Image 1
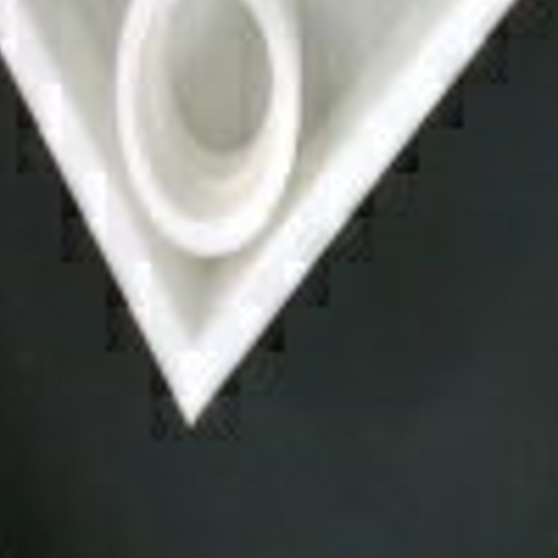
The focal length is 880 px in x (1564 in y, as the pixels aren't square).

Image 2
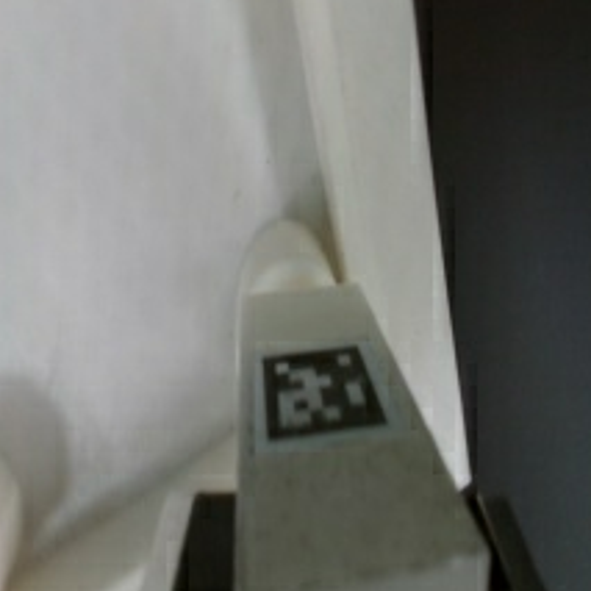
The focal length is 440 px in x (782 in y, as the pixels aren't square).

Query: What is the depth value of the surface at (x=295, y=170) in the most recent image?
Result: approximately 145 millimeters
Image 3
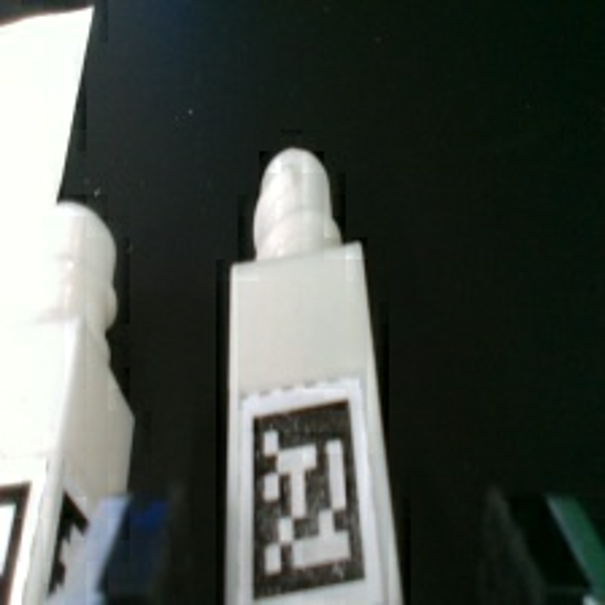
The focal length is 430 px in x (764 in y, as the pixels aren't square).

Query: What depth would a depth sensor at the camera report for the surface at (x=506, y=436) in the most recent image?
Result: approximately 111 millimeters
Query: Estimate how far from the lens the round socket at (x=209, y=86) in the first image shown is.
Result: approximately 184 millimeters
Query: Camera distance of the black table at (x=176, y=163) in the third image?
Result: approximately 153 millimeters
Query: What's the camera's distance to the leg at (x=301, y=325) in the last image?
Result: approximately 91 millimeters
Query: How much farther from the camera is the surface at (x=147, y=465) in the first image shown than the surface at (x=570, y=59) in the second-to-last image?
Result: 51 millimeters
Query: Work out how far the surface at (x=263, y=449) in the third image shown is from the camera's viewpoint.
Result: approximately 82 millimeters
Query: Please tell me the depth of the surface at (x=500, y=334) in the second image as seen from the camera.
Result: approximately 166 millimeters
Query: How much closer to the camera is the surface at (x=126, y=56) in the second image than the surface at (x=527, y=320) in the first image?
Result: 59 millimeters
